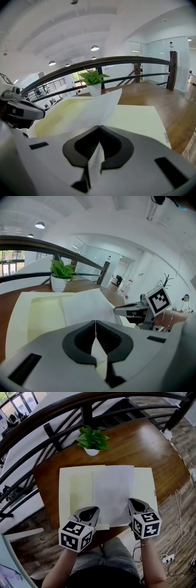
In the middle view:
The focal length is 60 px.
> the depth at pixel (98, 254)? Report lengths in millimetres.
Its depth is about 3376mm.
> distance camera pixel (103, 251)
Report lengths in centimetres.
Somewhere near 322.6cm.
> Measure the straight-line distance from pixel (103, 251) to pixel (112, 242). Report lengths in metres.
I'd say 0.792m.
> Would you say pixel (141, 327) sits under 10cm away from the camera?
No.
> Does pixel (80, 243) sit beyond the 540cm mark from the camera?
No.
